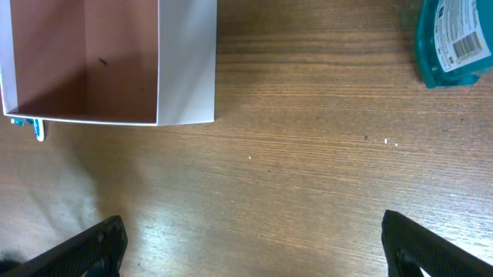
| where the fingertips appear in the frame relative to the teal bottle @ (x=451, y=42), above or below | below |
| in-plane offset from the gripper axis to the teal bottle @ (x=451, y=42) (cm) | right by 12.1 and up by 6.2 |
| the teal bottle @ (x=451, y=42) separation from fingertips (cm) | 16.0 |
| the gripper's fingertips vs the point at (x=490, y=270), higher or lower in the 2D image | higher |
